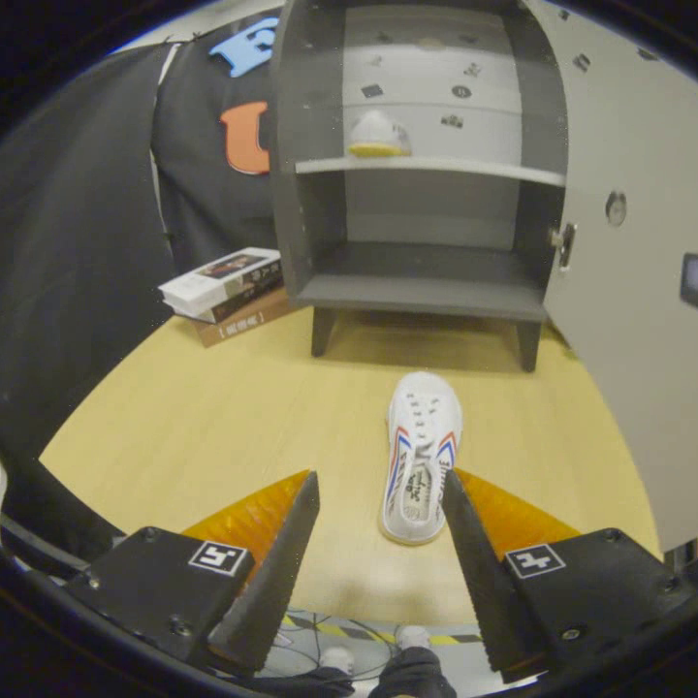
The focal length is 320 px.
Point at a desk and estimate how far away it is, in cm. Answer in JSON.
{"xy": [206, 427], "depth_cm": 36.6}
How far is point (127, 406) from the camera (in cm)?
39.4
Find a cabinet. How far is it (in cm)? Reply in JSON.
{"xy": [419, 194], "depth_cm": 54.7}
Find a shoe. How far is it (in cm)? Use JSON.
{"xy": [421, 456], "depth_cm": 29.6}
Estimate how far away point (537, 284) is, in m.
0.428
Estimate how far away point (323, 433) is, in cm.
36.0
